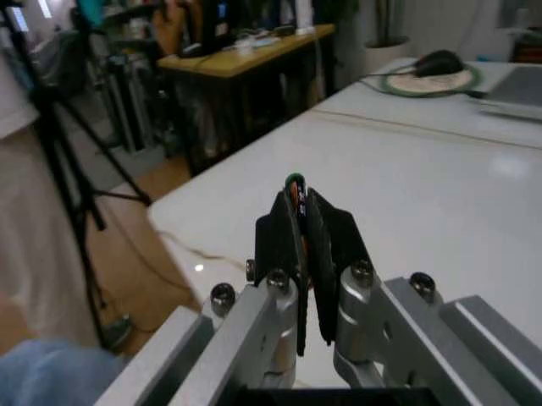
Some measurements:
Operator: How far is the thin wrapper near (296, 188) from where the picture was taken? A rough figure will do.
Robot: 13 cm
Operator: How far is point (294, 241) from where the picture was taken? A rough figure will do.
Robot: 10 cm
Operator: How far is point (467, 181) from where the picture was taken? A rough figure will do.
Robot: 37 cm
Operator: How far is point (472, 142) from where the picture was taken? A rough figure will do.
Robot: 44 cm
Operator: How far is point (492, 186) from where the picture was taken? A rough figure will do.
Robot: 36 cm
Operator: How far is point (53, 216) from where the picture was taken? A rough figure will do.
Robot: 83 cm
